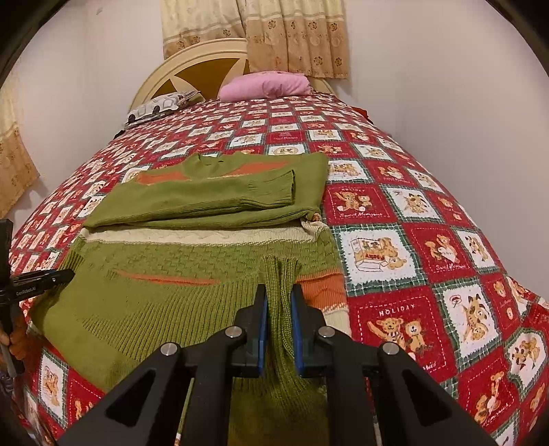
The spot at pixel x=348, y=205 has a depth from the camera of 26 centimeters.
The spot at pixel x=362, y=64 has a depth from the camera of 123 centimeters.
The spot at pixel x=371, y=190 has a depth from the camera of 28 centimeters.
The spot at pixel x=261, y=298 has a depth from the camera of 10 centimeters.
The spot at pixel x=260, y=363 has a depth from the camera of 6 centimeters.
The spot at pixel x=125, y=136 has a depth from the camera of 102 centimeters.
